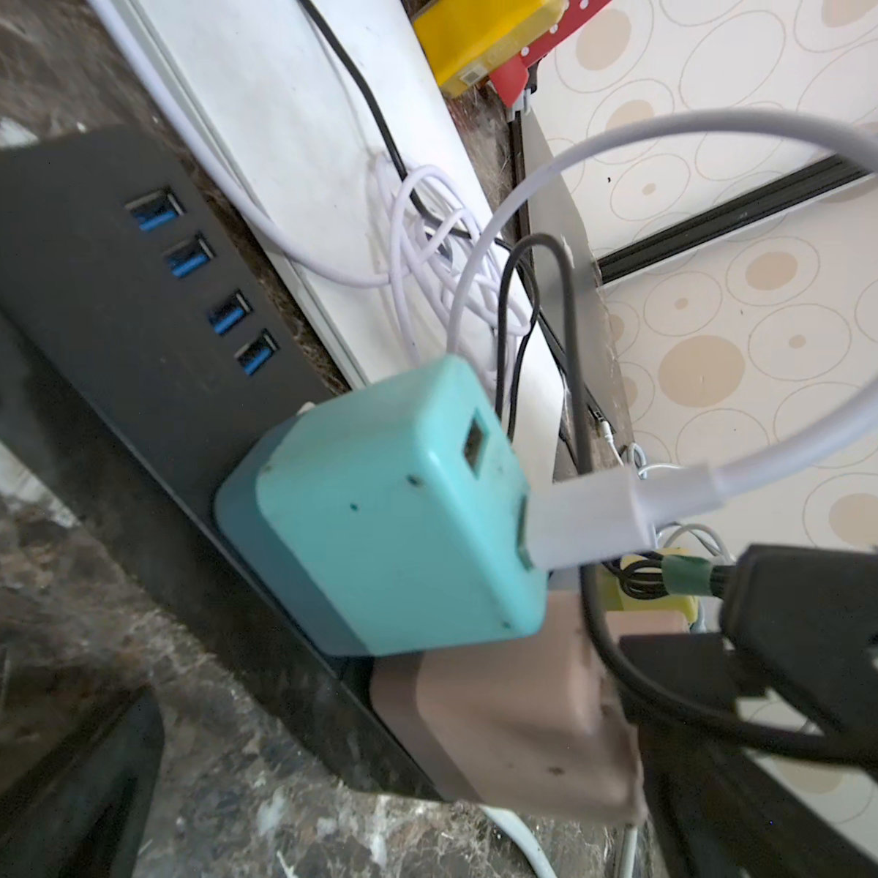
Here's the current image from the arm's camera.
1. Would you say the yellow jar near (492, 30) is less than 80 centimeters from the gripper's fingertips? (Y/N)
Y
